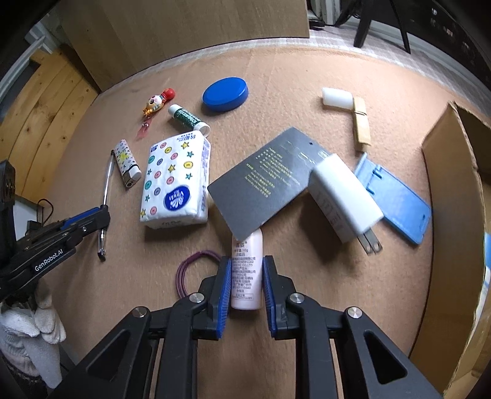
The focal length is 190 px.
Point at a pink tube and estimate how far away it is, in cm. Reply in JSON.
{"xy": [247, 270], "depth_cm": 10.7}
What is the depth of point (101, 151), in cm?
22.5
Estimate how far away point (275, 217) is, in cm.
13.3
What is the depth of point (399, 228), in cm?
10.3
